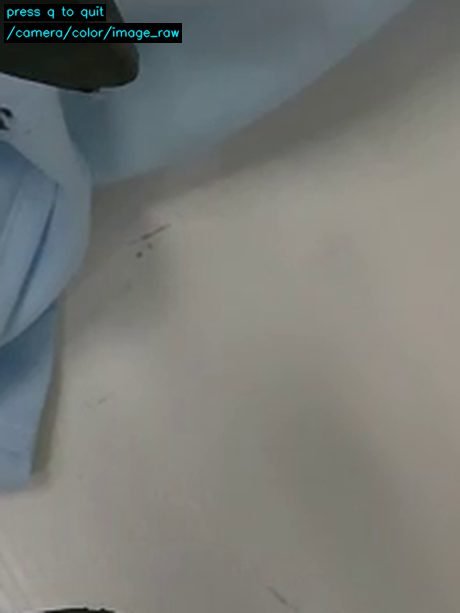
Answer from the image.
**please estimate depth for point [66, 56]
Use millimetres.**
around 140 millimeters

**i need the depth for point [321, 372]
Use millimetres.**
around 283 millimeters

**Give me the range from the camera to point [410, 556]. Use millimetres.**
around 283 millimeters

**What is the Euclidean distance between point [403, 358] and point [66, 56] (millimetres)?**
around 171 millimeters

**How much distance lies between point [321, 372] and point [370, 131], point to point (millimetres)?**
around 75 millimeters

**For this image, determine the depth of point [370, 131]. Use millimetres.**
around 282 millimeters

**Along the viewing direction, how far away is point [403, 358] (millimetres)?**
around 282 millimeters

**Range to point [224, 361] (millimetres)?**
around 285 millimeters

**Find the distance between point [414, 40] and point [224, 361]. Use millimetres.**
around 113 millimeters

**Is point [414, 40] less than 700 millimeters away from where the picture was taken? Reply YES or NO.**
YES

